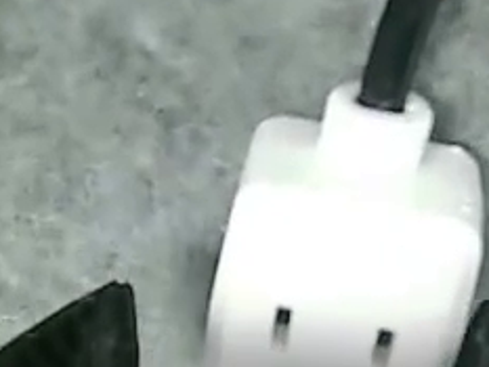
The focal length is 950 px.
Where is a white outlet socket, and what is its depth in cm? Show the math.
Location: (343, 275)
Edge pixels: (219, 263), (467, 318)
Apparent size = √((467 − 219)² + (318 − 263)²) = 254 px
Physical size ≈ 3.4 cm
Distance from the camera = focal length × physical size ÷ apparent size = 950 × 3.4 ÷ 254 = 12.7 cm
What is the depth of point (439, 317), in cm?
12.7
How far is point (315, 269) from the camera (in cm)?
12.8
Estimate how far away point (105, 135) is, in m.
0.139
